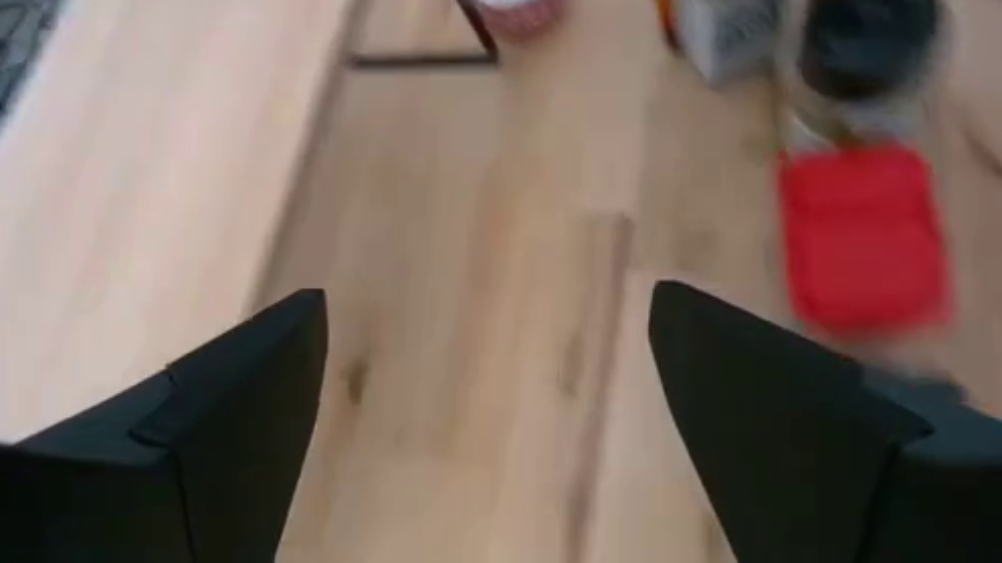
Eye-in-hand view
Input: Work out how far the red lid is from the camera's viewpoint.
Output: around 22.1 centimeters
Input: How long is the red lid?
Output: around 6.5 centimeters
